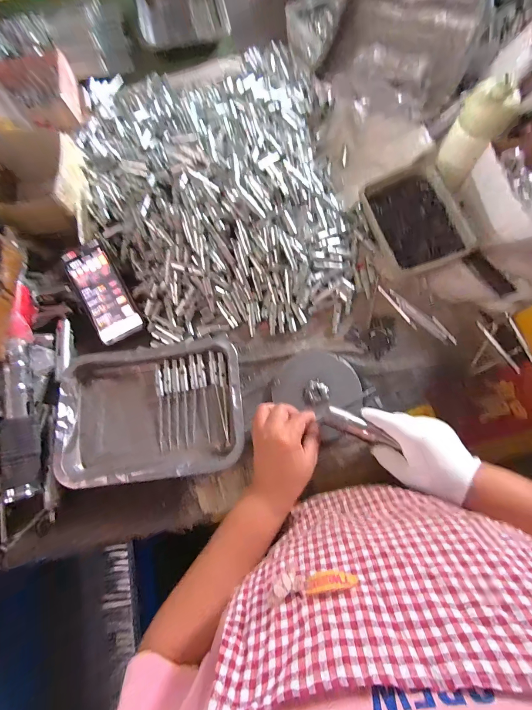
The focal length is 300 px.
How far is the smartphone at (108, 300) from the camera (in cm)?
48.2
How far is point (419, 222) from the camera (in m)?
0.461
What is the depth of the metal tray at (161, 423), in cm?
43.1
